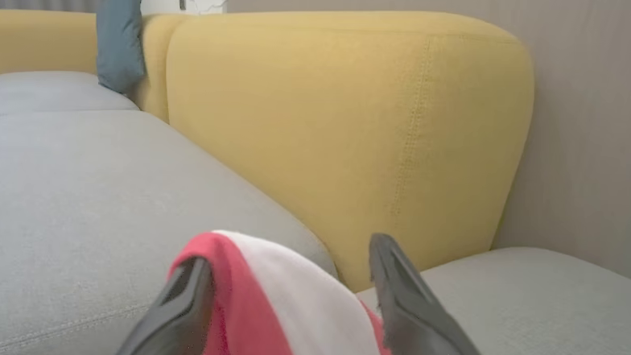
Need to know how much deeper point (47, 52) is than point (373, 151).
Roughly 1579 mm farther from the camera.
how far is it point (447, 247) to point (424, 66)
The distance is about 289 mm.
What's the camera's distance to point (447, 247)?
Point (447, 247) sits about 645 mm away.
